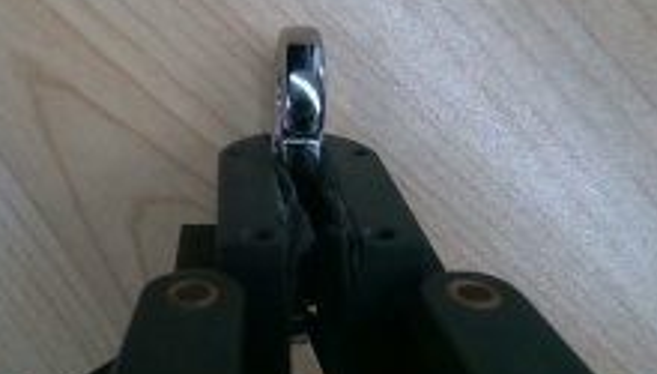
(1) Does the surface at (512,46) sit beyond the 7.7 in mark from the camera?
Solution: No.
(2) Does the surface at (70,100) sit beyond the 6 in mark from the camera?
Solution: No.
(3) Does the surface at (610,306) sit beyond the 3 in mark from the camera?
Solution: Yes.
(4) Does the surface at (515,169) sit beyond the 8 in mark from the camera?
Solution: No.
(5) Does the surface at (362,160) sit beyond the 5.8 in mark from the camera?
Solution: No.
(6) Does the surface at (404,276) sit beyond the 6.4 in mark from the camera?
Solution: No.
